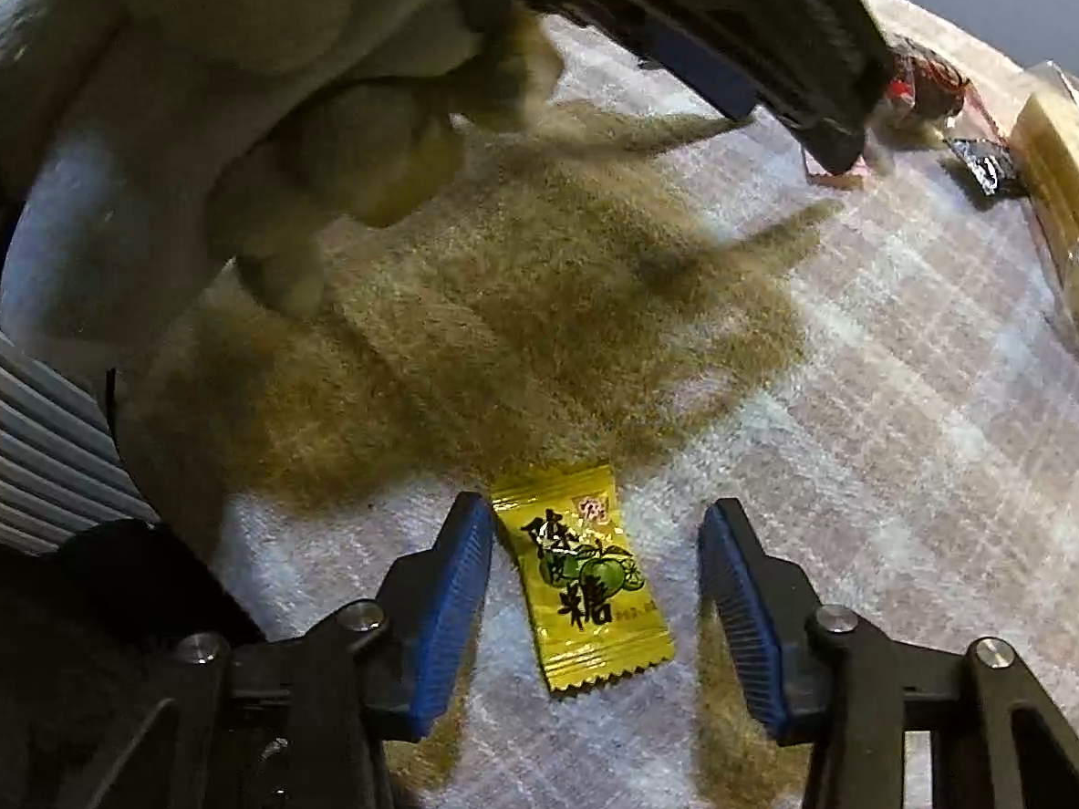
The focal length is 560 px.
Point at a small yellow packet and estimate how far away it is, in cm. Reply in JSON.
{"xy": [598, 626], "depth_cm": 10.8}
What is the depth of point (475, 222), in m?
0.167
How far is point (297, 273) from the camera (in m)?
0.102
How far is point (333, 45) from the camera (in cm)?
7.1
